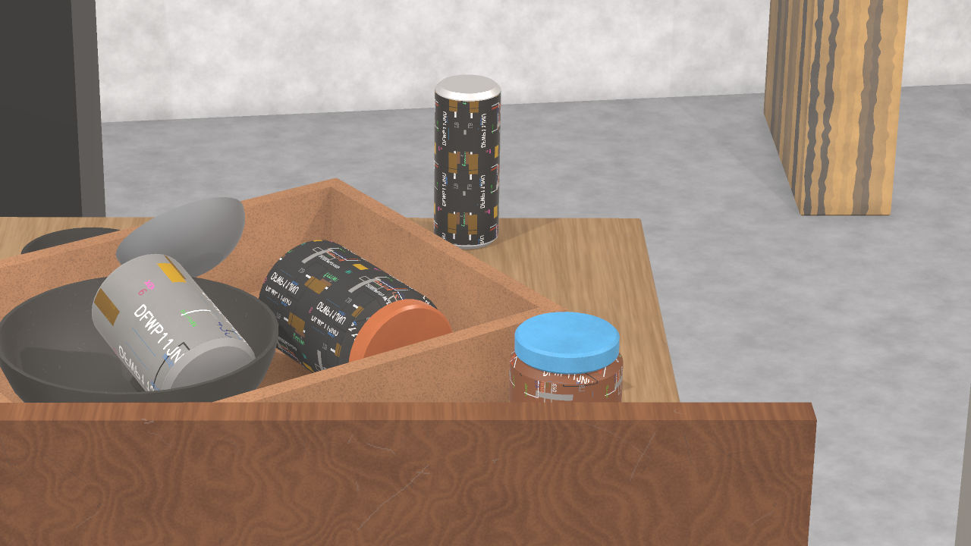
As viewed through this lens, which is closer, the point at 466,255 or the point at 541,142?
the point at 466,255

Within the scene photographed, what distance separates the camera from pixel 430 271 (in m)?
1.948

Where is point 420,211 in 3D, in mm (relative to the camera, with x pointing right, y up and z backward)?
(-114, 109, -4591)

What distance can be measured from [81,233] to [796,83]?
2.743 m

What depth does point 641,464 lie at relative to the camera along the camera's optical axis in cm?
132.8

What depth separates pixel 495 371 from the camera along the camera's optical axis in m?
1.816

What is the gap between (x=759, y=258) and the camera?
4.419 meters

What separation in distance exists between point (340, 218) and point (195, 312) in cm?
28.6

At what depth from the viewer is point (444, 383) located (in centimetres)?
179.1

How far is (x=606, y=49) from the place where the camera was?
16.674 ft

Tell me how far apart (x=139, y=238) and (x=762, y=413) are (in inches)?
26.65

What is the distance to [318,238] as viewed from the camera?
80.72 inches

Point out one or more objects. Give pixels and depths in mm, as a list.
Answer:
- can (165,325): 1766 mm
- bowl (190,234): 1872 mm

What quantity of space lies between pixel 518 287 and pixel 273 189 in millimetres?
2839

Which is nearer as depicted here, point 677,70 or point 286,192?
point 286,192

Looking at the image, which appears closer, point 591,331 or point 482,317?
point 591,331

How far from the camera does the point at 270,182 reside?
4.705 m

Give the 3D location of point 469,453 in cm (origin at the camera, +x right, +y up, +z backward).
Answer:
(-0.8, -9.2, -132.3)
